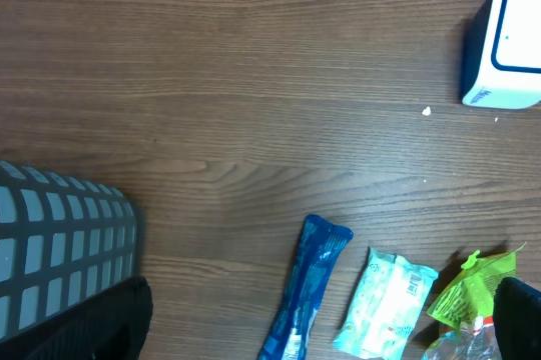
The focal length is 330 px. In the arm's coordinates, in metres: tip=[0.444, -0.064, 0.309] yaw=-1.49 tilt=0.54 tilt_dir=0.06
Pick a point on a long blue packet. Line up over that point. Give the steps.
Long blue packet: pixel (327, 238)
Spot straight below the gripper: (313, 230)
Gap right in the picture ≈ 0.015 m
Gap up in the picture ≈ -0.008 m
Picture right, in the arm's axes = (cos(yaw), sin(yaw)) = (cos(-1.49), sin(-1.49)) = (0.081, -0.997)
Picture up, in the arm's axes = (-sin(yaw), cos(yaw)) = (0.997, 0.081)
Move = gap right · picture right + gap up · picture up = 0.015 · (0.081, -0.997) + (-0.008) · (0.997, 0.081) = (-0.007, -0.016) m
New position = tip + move = (0.444, -0.064) + (-0.007, -0.016) = (0.437, -0.080) m
Length of the move = √((-0.007)² + (-0.016)²) = 0.017 m
Lined up already (within 0.02 m)? 0.017 < 0.02, so yes
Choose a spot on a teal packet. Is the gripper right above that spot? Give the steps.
Teal packet: pixel (395, 284)
Spot straight below the gripper: (313, 230)
Gap right in the picture ≈ 0.093 m
Gap up in the picture ≈ -0.060 m
Picture right, in the arm's axes = (cos(yaw), sin(yaw)) = (cos(-1.49), sin(-1.49)) = (0.081, -0.997)
Picture up, in the arm's axes = (-sin(yaw), cos(yaw)) = (0.997, 0.081)
Move = gap right · picture right + gap up · picture up = 0.093 · (0.081, -0.997) + (-0.060) · (0.997, 0.081) = (-0.052, -0.098) m
New position = tip + move = (0.444, -0.064) + (-0.052, -0.098) = (0.392, -0.162) m
Length of the move = √((-0.052)² + (-0.098)²) = 0.111 m
Lined up (within 0.02 m)? 0.111 ≥ 0.02, so no
